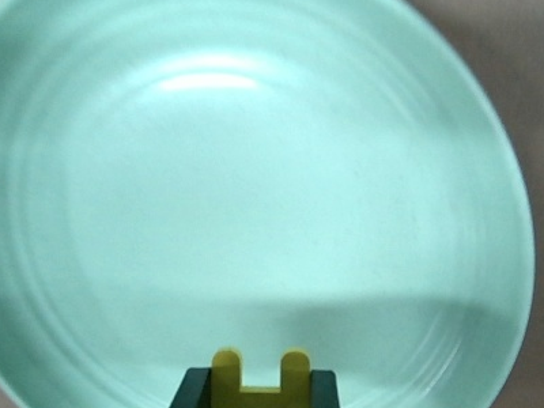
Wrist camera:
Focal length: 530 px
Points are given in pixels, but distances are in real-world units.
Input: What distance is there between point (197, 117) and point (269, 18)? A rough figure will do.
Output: 4 cm
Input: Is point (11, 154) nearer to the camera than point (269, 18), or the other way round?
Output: point (269, 18)
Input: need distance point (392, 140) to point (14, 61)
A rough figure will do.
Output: 12 cm
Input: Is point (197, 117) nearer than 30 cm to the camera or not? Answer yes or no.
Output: yes
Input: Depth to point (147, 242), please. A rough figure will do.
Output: 20 cm
